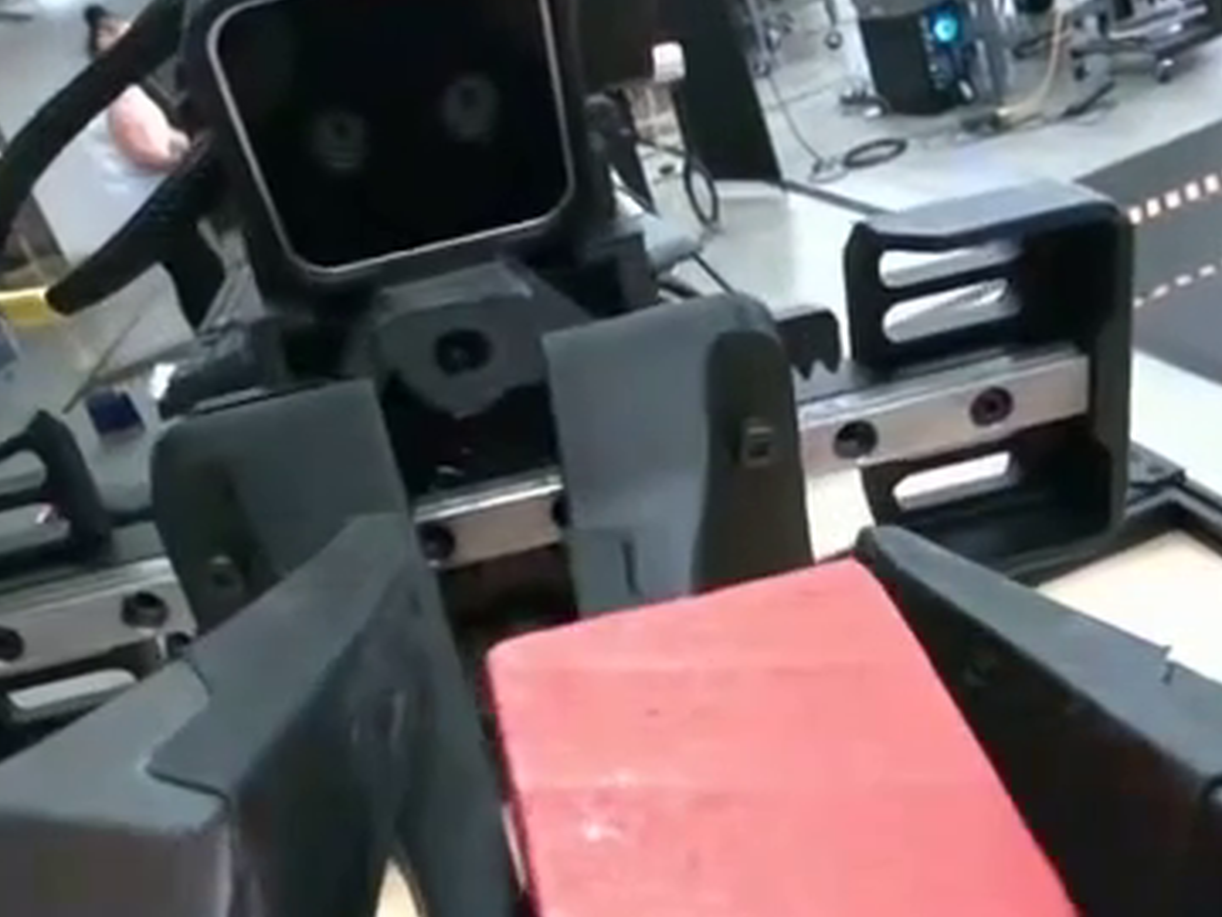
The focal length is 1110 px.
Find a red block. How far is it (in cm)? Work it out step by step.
Location: (768, 820)
Endpoints: (526, 868), (986, 764)
Apparent size = √((986 − 526)² + (868 − 764)²) = 472 px
Physical size ≈ 3.2 cm
Depth = focal length × physical size ÷ apparent size = 1110 × 3.2 ÷ 472 = 7.5 cm
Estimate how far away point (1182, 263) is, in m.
2.83
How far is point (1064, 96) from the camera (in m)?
4.51
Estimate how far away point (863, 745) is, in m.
0.08
